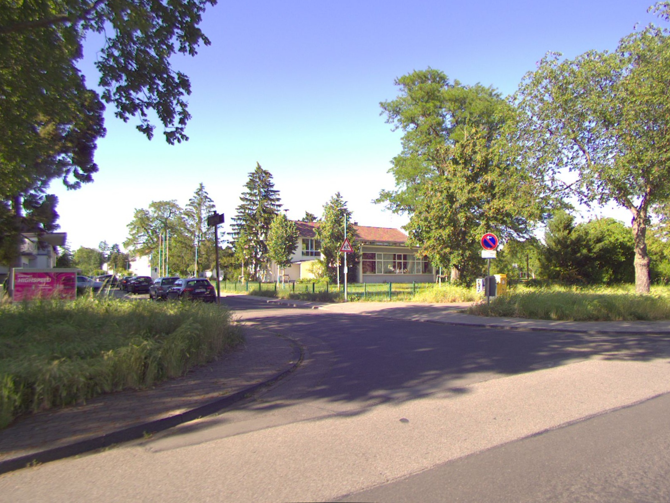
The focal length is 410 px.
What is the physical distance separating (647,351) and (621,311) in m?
6.20

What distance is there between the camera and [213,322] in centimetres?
778

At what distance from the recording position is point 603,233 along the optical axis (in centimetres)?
2939

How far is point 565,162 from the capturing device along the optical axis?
1608 cm

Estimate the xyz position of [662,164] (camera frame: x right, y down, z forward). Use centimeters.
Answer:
(1162, -295, 1471)

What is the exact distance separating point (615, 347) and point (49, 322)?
10760 millimetres

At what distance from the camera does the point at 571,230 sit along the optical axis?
30324mm

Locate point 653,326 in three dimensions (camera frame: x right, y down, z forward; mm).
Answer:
(8417, 1912, 10914)

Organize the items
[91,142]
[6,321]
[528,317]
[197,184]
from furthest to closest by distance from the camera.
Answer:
[197,184] > [91,142] > [528,317] > [6,321]

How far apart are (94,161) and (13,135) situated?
35.9 ft

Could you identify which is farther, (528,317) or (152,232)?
(152,232)

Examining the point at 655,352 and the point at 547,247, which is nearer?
the point at 655,352

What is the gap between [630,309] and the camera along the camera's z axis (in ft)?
42.5

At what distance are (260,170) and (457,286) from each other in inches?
2025

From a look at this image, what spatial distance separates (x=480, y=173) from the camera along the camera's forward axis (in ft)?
76.4

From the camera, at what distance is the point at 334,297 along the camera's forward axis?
2142 cm

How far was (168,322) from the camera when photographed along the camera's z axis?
7.24 metres

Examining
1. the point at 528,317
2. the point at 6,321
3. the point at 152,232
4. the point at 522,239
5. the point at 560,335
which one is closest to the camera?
the point at 6,321

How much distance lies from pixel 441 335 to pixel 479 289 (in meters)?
12.0

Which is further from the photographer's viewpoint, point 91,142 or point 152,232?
point 152,232

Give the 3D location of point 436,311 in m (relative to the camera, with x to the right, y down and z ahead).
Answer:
(3.72, 2.09, 15.01)

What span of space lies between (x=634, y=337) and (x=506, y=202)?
13.3 m

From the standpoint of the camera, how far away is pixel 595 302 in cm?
1323
